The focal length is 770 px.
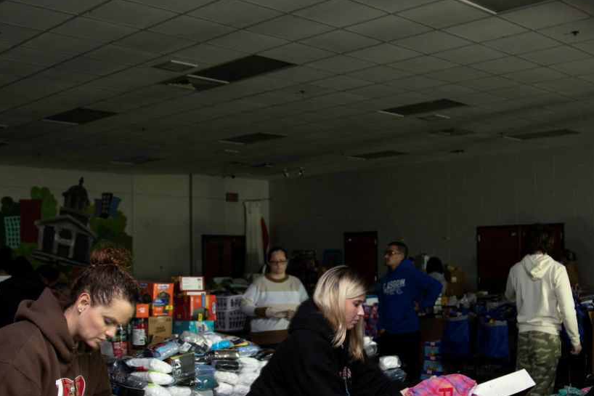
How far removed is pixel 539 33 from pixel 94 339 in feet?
16.2

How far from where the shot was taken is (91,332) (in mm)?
2649

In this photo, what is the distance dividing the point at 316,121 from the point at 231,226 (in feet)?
25.5

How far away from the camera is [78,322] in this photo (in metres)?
2.65

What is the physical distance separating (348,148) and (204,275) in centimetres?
585

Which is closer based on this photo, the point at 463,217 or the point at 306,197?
the point at 463,217

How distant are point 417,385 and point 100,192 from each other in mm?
13654

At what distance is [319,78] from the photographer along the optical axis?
26.7ft

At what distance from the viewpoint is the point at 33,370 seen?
2.46 m

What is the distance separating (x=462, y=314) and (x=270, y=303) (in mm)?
3443

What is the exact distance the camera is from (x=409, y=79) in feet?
26.4

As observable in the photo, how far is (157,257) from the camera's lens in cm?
1691

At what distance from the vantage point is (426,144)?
1255cm

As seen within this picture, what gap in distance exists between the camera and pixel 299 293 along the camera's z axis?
7.10 meters

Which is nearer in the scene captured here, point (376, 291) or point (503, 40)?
point (503, 40)

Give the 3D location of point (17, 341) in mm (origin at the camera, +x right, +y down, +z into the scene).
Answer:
(-856, 446, 2479)

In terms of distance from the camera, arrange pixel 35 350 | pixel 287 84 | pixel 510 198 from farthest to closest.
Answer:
pixel 510 198 > pixel 287 84 > pixel 35 350

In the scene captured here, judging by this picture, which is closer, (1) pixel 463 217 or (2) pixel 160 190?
(1) pixel 463 217

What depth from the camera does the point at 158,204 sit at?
16999 mm

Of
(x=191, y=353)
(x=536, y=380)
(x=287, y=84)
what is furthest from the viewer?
(x=287, y=84)

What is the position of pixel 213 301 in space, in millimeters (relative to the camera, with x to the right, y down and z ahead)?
(-685, 869, 6516)

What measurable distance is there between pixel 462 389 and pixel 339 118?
7044mm

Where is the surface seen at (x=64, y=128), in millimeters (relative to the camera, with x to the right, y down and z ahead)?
(-3110, -918, 11108)
